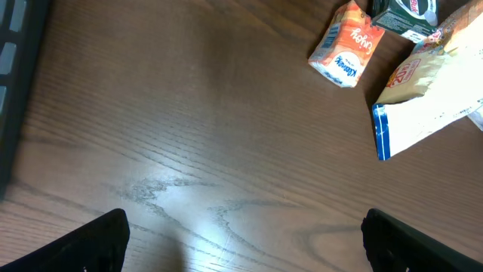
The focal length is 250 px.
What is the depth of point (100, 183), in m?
0.271
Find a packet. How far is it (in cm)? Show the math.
Position in the image: (341, 56)
Edge pixels: (326, 31), (370, 57)
Size in pixels = √((370 - 326)² + (57 - 31)²) = 51 px
Actual size ≈ 5.2 cm
Distance from the camera = focal length × actual size / size in pixels = 250 × 5.2 / 51 = 25.5 cm
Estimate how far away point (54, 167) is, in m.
0.263
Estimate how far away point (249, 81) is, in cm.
27.3
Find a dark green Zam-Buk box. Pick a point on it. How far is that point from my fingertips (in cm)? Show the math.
Where the fingertips would meet: at (240, 223), depth ≈ 9.5 cm
Dark green Zam-Buk box: at (406, 17), depth ≈ 23.8 cm
Forward = object depth - fingertip depth = 23.8 - 9.5 = 14.3 cm
Right of the fingertips ≈ 16.1 cm
Down from the fingertips ≈ -15.0 cm
Straight-line distance = √(forward² + right² + down²) = √(14.3² + 16.1² + (-15.0)²) = 26.2 cm
